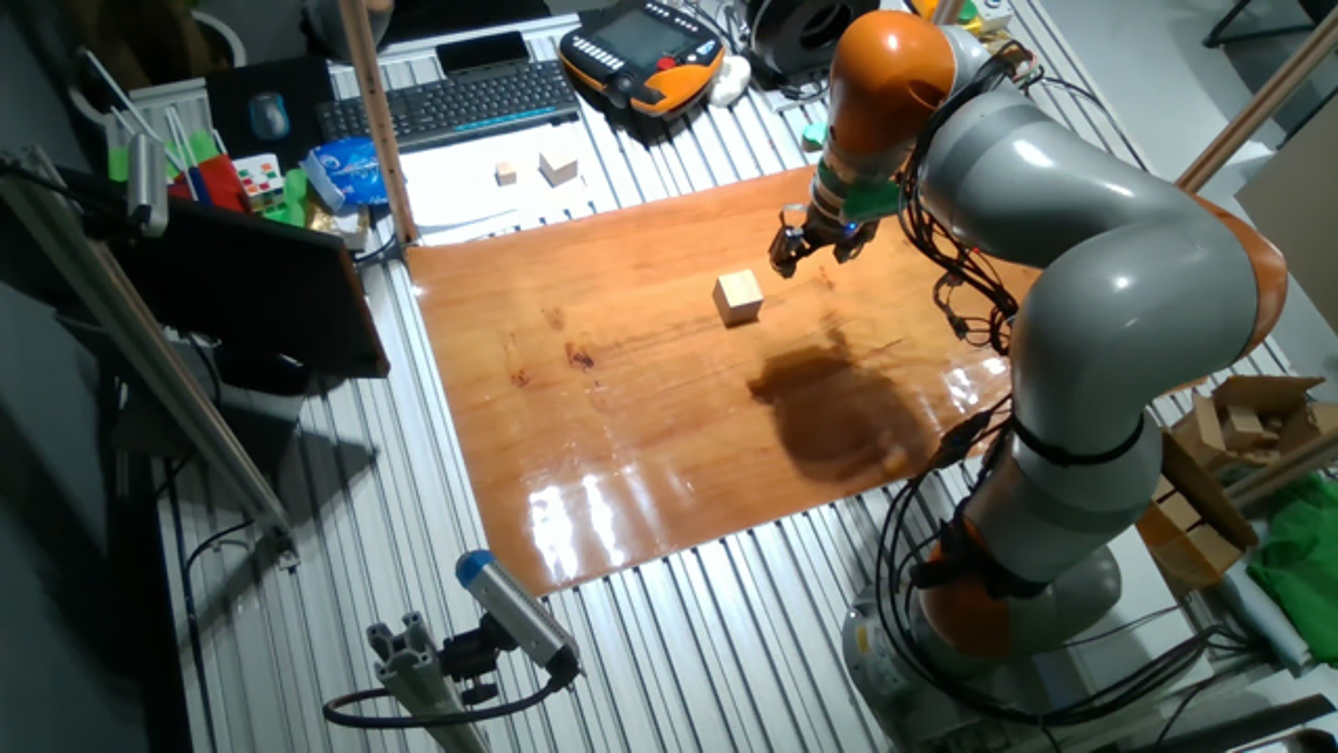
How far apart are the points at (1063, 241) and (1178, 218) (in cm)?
10.1
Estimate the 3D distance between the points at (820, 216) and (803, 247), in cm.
7.6
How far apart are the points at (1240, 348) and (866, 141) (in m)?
0.444
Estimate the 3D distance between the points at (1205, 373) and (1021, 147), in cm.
24.3
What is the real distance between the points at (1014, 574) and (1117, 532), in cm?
10.0
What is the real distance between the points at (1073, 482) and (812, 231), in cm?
52.4
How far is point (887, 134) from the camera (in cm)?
100.8
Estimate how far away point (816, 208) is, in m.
1.202
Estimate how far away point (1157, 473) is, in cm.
82.7
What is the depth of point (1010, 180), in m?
0.823
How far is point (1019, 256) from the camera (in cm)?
85.6
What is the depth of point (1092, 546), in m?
0.870
